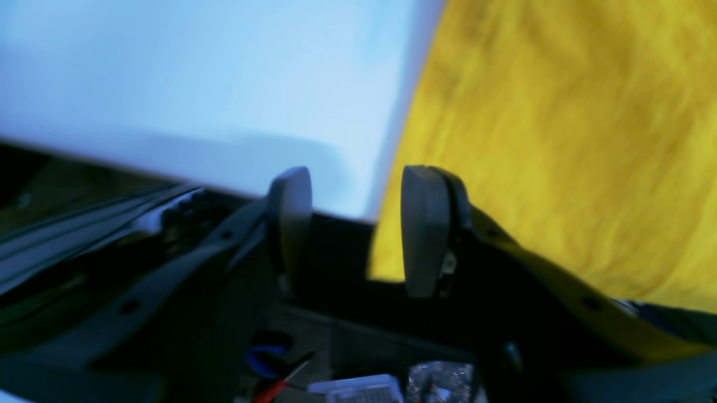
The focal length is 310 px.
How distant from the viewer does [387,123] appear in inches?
5.48

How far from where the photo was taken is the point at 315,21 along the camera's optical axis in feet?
0.435

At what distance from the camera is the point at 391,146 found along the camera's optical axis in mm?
141

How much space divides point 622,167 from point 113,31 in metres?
0.251

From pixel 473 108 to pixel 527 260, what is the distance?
0.084 metres

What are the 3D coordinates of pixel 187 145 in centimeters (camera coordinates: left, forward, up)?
(9.4, 16.2, 3.2)

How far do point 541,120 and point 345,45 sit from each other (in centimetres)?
9.2

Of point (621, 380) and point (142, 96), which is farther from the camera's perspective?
point (142, 96)

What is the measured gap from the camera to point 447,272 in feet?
0.294

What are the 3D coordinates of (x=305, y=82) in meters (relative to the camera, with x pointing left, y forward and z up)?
(0.027, 0.141, 0.057)

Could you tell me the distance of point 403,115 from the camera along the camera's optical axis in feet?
0.449

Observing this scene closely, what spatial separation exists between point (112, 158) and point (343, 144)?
13.7 cm

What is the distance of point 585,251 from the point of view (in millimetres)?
138

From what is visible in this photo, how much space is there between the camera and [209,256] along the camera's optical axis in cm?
7.2

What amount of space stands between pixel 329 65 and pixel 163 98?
9.1 cm

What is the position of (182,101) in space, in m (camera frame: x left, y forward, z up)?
(0.093, 0.155, 0.053)

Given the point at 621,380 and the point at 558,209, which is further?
the point at 558,209

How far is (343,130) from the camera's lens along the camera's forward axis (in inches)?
5.66

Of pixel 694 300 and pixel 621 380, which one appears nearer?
pixel 621 380

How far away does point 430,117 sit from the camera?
135mm

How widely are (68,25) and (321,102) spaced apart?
144 millimetres
